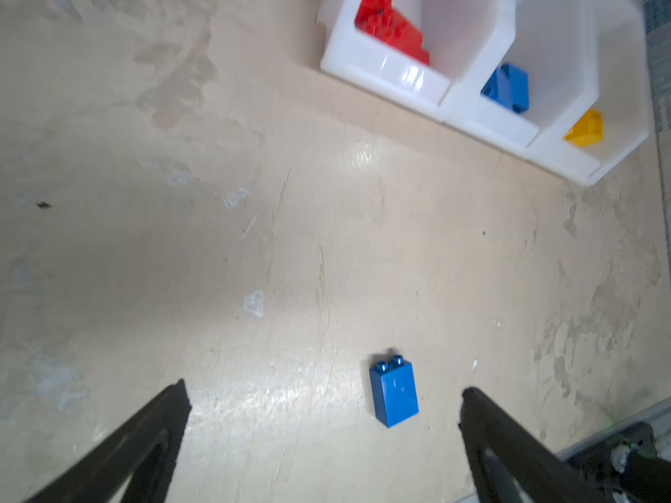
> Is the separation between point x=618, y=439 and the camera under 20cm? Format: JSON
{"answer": false}
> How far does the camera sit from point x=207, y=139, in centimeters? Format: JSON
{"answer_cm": 18.5}
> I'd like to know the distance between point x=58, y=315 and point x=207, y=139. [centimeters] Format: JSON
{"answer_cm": 12.7}
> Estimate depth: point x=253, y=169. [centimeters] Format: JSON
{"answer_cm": 19.8}
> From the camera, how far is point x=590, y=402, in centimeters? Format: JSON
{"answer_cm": 38.1}
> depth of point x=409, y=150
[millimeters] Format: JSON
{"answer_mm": 264}
